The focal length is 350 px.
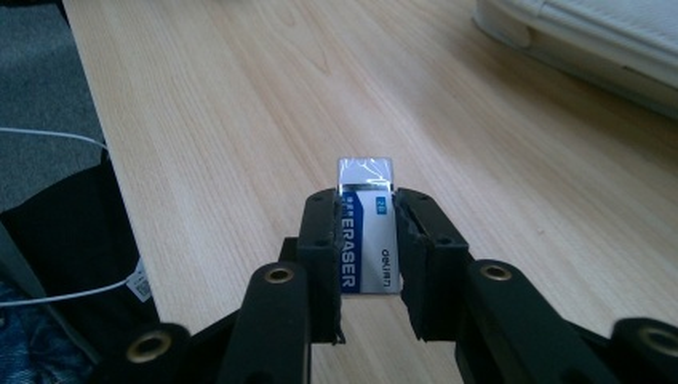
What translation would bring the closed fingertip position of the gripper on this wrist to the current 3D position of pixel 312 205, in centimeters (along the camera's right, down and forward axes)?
(-1.6, -0.3, -1.9)

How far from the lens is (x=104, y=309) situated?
21.5 centimetres

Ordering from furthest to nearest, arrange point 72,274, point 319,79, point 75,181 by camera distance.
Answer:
point 75,181 > point 72,274 > point 319,79

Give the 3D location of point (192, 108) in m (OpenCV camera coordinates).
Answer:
(-0.080, -0.046, 0.190)

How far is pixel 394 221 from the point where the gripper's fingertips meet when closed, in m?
0.016

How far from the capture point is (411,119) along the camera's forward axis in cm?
18.5

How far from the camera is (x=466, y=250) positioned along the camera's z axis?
0.237ft

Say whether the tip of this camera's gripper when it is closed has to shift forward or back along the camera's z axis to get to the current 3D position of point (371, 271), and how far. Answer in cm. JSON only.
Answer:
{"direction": "back", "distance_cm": 2.0}

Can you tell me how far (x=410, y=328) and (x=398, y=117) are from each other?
10.5 centimetres

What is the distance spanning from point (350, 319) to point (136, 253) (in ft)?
0.581

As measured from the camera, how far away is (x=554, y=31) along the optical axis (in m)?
0.137

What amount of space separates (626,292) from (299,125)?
16.3cm

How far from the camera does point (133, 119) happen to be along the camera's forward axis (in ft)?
0.615

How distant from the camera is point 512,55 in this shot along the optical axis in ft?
0.677

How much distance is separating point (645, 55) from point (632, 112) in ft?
0.264

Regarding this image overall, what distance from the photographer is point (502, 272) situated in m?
0.069

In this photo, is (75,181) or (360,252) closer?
(360,252)

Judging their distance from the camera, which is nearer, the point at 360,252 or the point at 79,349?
the point at 360,252

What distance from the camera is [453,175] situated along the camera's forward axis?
0.168 meters

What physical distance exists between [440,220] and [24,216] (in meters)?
0.323

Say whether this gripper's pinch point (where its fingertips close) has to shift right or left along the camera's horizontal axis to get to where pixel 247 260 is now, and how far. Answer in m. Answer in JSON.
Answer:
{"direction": "left", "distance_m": 0.048}

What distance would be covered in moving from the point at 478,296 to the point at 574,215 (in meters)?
0.125

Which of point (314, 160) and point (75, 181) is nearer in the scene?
point (314, 160)

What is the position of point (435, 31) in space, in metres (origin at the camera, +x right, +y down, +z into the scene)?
(0.061, -0.101, 0.217)

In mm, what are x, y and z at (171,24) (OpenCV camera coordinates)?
(-108, -109, 225)

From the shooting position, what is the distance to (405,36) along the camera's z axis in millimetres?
216

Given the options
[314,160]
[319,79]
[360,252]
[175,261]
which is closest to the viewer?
[360,252]
